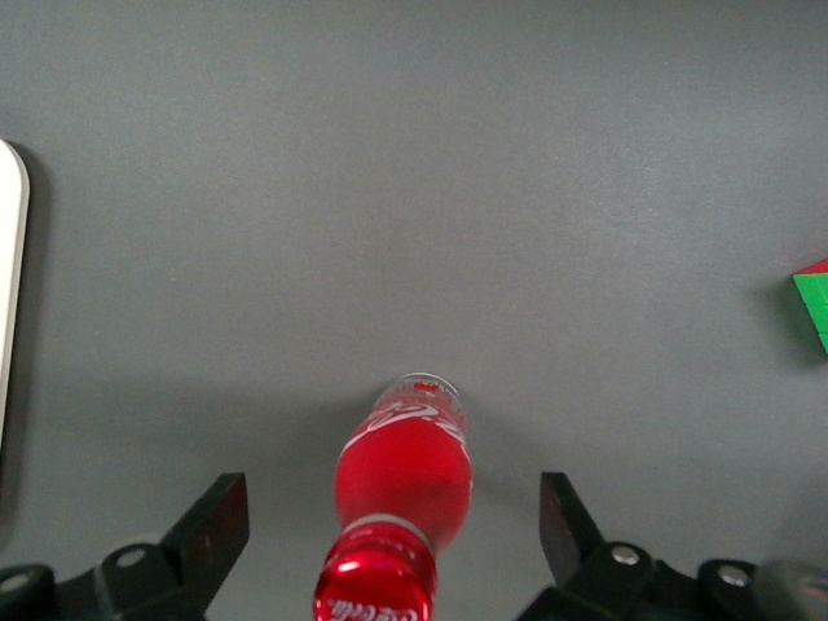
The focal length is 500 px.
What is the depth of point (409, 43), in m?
0.29
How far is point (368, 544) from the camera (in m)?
0.12
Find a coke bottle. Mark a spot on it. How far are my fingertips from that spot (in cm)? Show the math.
Where the fingertips would meet: pixel (388, 482), depth ≈ 15.5 cm
Coke bottle: pixel (404, 468), depth ≈ 16.6 cm
Ahead = object depth − fingertip depth = 16.6 − 15.5 = 1.1 cm
Right of the fingertips ≈ 0.4 cm
Down from the fingertips ≈ 0.0 cm
Straight-line distance = √(ahead² + right² + down²) = √(1.1² + 0.4² + 0.0²) = 1.2 cm
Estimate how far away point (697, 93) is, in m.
0.29
